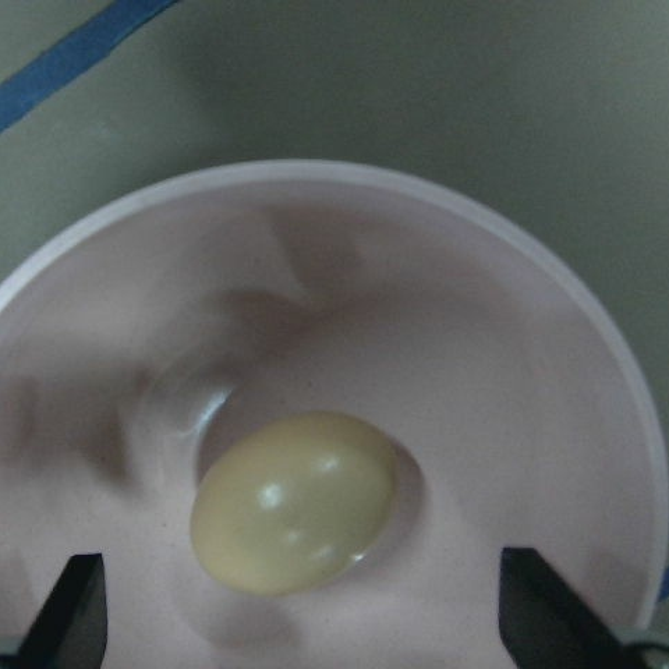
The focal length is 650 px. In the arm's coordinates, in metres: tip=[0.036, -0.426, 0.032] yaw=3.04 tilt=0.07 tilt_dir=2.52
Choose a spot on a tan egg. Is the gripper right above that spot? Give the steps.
Tan egg: at (296, 501)
Spot straight below the gripper: (296, 564)
Gap right in the picture ≈ -0.001 m
Gap up in the picture ≈ 0.016 m
Picture right, in the arm's axes = (cos(yaw), sin(yaw)) = (cos(3.04), sin(3.04)) = (-0.995, 0.101)
Picture up, in the arm's axes = (-sin(yaw), cos(yaw)) = (-0.101, -0.995)
Move = gap right × picture right + gap up × picture up = -0.001 × (-0.995, 0.101) + 0.016 × (-0.101, -0.995) = (-0.001, -0.016) m
Target = tip + move = (0.036, -0.426) + (-0.001, -0.016) = (0.035, -0.442) m
Distance to move = √((-0.001)² + (-0.016)²) = 0.016 m
Lined up (within 0.02 m)? 0.016 < 0.02, so yes
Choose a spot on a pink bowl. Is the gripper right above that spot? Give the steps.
Pink bowl: at (75, 349)
Spot straight below the gripper: (296, 564)
Gap right in the picture ≈ -0.052 m
Gap up in the picture ≈ 0.056 m
Picture right, in the arm's axes = (cos(yaw), sin(yaw)) = (cos(3.04), sin(3.04)) = (-0.995, 0.101)
Picture up, in the arm's axes = (-sin(yaw), cos(yaw)) = (-0.101, -0.995)
Move = gap right × picture right + gap up × picture up = -0.052 × (-0.995, 0.101) + 0.056 × (-0.101, -0.995) = (0.046, -0.061) m
Target = tip + move = (0.036, -0.426) + (0.046, -0.061) = (0.082, -0.487) m
Distance to move = √(0.046² + (-0.061)²) = 0.076 m
Lined up (within 0.02 m)? 0.076 ≥ 0.02, so no
